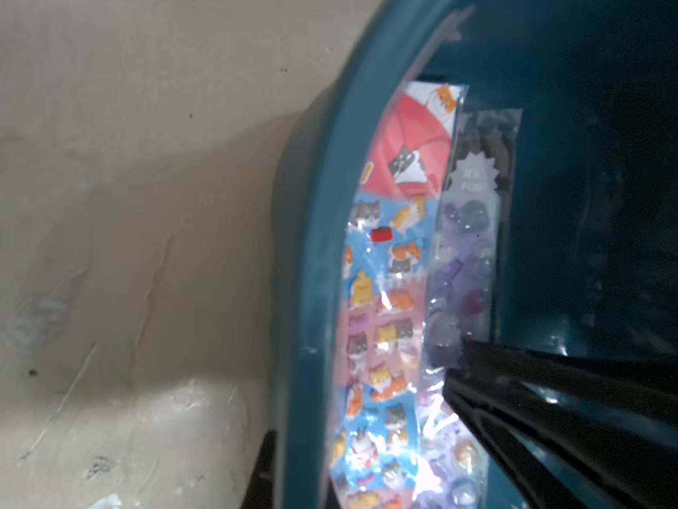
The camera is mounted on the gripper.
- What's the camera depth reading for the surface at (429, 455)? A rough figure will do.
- About 5in
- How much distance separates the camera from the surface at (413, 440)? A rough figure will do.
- About 5in
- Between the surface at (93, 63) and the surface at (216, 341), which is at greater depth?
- The surface at (216, 341)
